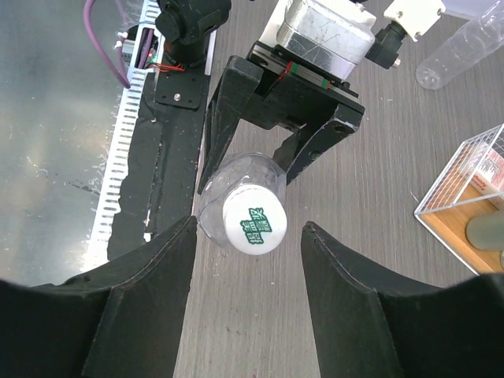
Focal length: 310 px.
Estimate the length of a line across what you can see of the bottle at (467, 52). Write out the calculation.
Actual size ≈ 5.9 cm
Opposite edges: (455, 34), (475, 63)
Size in pixels = √((475 - 455)² + (63 - 34)²) = 35 px
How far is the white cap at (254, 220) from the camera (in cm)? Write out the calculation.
Actual size ≈ 3.3 cm
Opposite edges: (254, 184), (254, 254)
Size in pixels = 254 - 184 = 70 px
Depth = focal length · actual size / size in pixels = 310 · 3.3 / 70 = 14.6 cm
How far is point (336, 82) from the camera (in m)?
0.206
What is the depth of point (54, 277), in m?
0.391
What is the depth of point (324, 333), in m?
0.100
